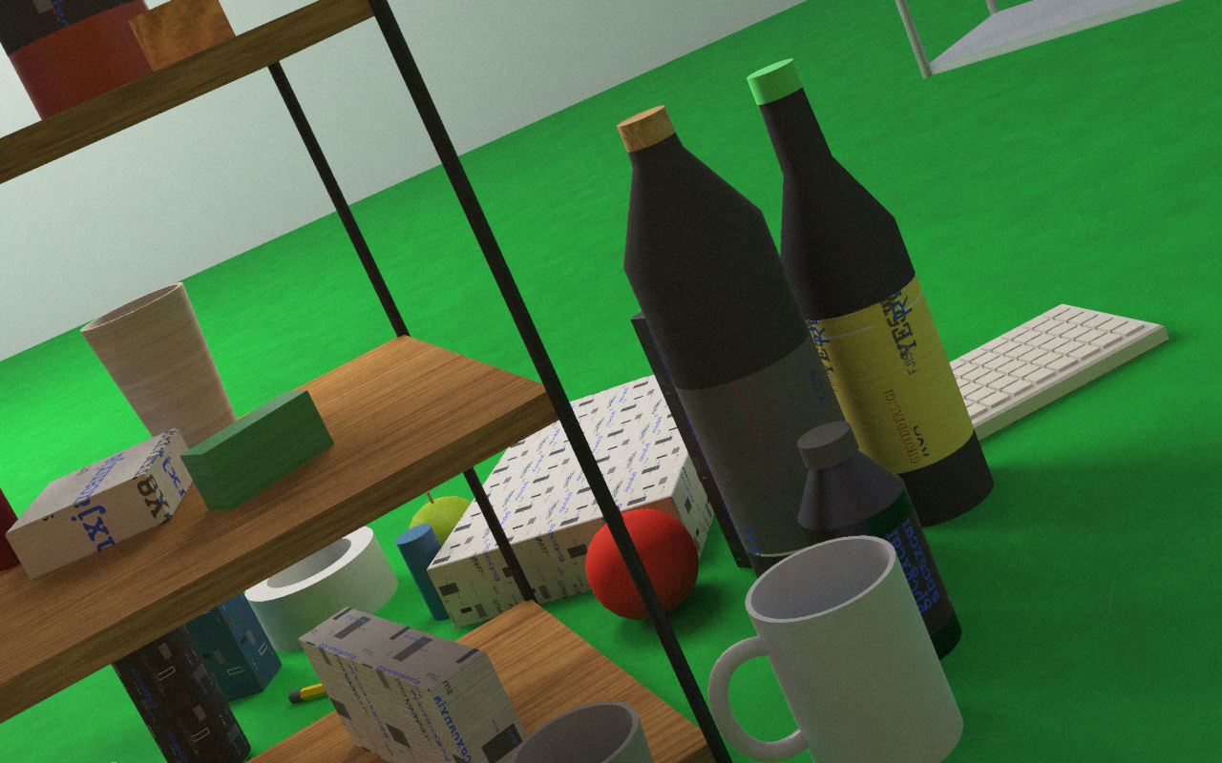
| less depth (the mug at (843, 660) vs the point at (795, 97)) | the mug at (843, 660) |
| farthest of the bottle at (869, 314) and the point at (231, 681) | the point at (231, 681) |
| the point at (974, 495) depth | 969 mm |
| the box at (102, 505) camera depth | 813 mm |
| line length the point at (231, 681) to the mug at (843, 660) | 621 mm |
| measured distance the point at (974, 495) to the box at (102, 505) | 523 mm |
